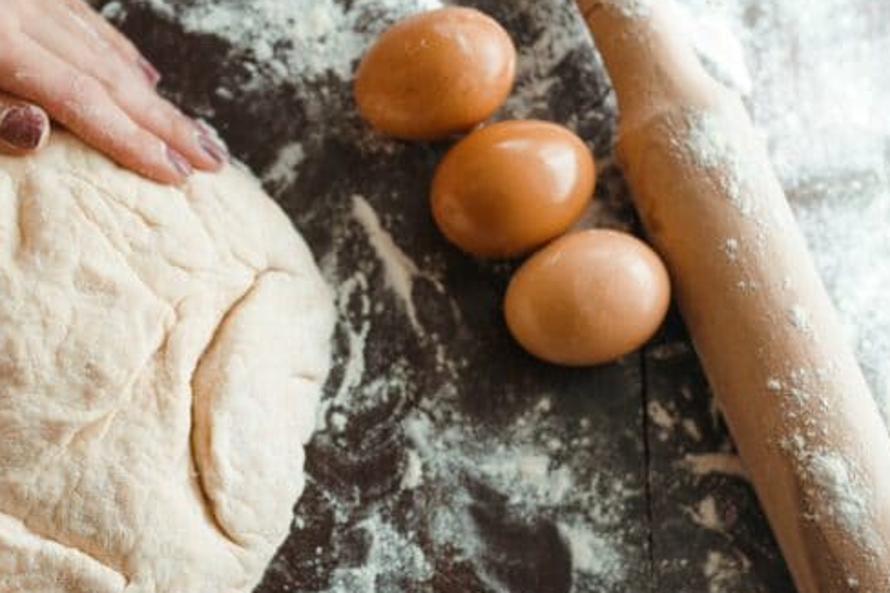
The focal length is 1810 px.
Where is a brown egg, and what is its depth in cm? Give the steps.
Location: (588, 298)
Endpoints: (507, 322), (666, 274)
Apparent size = sqrt((666 - 507)^2 + (322 - 274)^2) = 166 px
Physical size ≈ 5.7 cm
Distance from the camera = focal length * physical size / apparent size = 1810 * 5.7 / 166 = 62.2 cm
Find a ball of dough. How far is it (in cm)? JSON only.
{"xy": [113, 402], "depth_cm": 59.7}
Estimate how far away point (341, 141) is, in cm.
67.6
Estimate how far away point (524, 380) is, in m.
0.653
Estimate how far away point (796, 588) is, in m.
0.632
